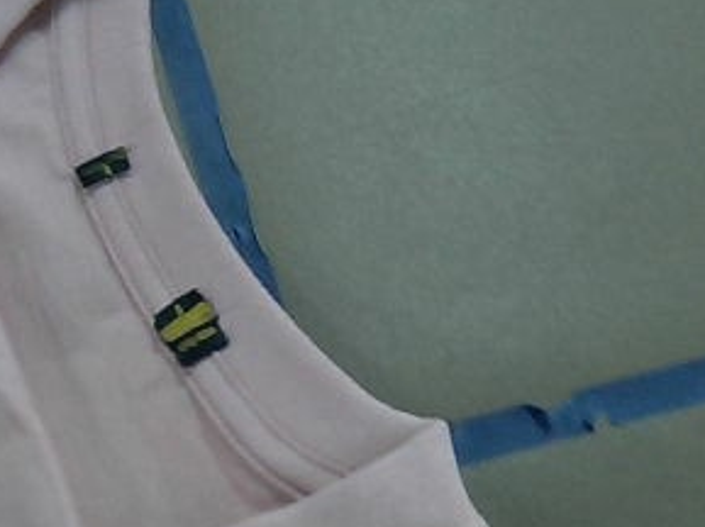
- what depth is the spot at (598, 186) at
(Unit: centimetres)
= 26.6
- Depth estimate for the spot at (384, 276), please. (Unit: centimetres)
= 25.2
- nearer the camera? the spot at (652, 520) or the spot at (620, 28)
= spot at (652, 520)
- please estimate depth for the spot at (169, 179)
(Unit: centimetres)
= 25.6
